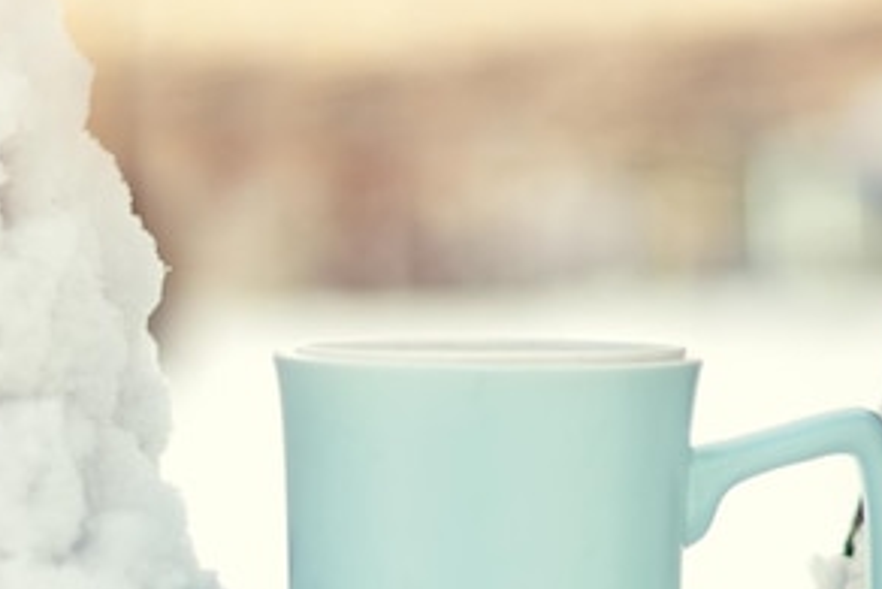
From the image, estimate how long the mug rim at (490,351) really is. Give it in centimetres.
The object referred to as the mug rim at (490,351) is roughly 8.1 cm long.

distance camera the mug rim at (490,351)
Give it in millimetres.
The camera is separated from the mug rim at (490,351) by 545 mm.

